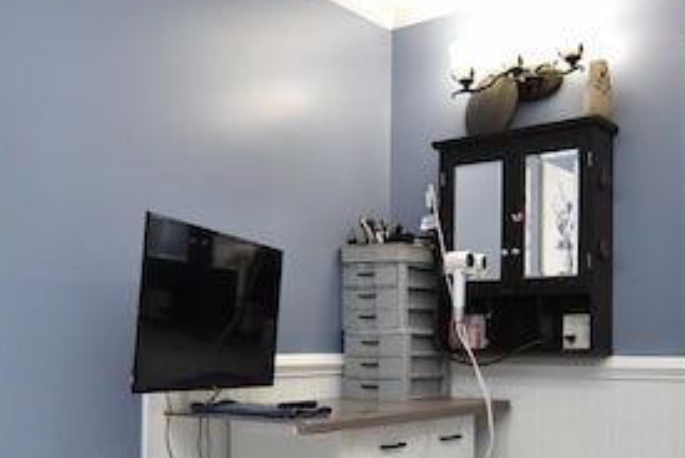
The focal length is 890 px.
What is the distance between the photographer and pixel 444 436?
10.00 ft

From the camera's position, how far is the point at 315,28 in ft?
11.2

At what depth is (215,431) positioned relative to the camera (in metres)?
2.82

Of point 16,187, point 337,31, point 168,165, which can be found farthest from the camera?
point 337,31

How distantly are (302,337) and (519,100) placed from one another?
3.93 feet

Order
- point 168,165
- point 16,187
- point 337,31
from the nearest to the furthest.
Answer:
1. point 16,187
2. point 168,165
3. point 337,31

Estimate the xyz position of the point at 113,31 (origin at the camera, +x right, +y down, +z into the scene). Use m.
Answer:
(-0.66, -0.56, 2.64)

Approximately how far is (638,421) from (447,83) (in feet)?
4.95

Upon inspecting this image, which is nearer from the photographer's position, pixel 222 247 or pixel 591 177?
pixel 222 247

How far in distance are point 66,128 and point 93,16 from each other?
0.34m

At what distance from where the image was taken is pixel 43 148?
2414 millimetres

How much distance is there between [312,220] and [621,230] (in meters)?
1.11

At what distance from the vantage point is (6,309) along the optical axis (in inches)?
89.5

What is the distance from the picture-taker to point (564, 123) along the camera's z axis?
312 cm

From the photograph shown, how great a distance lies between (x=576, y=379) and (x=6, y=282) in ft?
6.45

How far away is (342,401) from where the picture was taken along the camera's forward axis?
3.17 m

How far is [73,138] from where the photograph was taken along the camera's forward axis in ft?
8.19

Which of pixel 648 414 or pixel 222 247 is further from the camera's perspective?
pixel 648 414

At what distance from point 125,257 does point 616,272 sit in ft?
5.51

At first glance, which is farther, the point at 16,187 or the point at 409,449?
the point at 409,449

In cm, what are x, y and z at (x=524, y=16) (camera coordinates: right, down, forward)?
(68, -78, 343)

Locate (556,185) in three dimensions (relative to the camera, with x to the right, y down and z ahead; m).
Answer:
(0.75, -0.15, 3.16)

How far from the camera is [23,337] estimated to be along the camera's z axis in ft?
7.56
